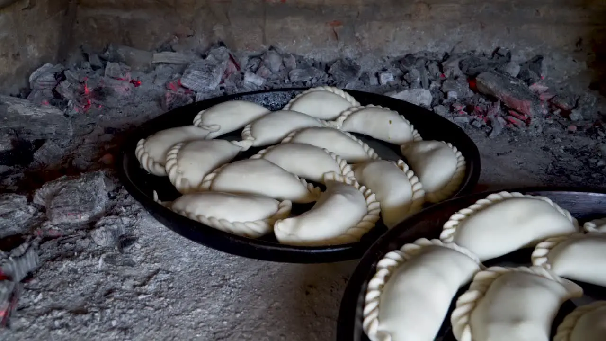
the charcoal piece @ 74,198 observed depth: 71 centimetres.
farther object (the uncooked empanada @ 231,211 | the spot at 111,196): The spot at 111,196.
the spot at 414,285 z-depth: 53 centimetres.
lens-to-spot at 178,289 distance: 63 centimetres.
depth of the spot at 484,236: 59 centimetres.
d(the charcoal piece @ 74,198, the uncooked empanada @ 231,211): 18 centimetres.
estimated 3D distance, the spot at 484,236 to the spot at 414,285: 9 centimetres.
